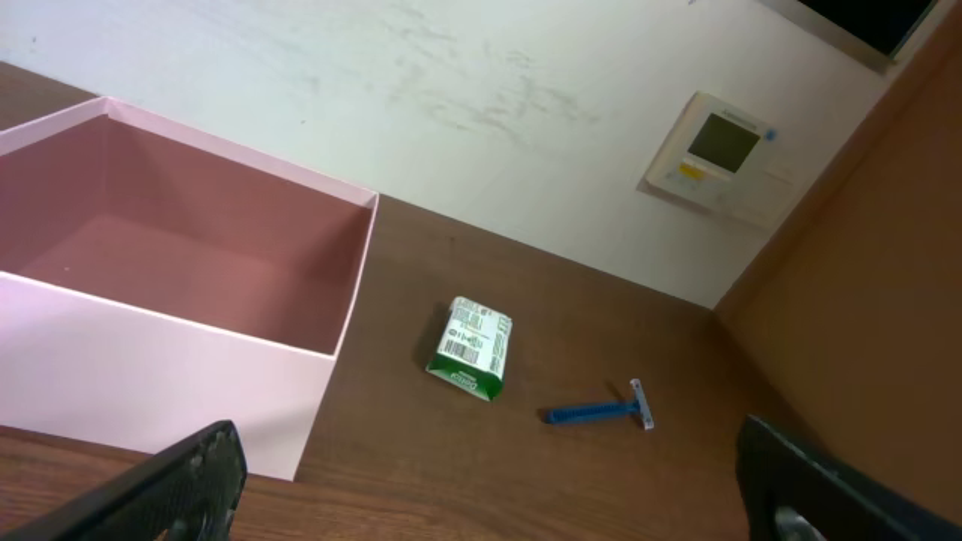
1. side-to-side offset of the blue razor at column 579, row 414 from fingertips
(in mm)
Right by 82 mm
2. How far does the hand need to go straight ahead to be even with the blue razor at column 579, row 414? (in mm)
Roughly 240 mm
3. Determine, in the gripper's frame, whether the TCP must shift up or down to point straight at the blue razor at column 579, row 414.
Down
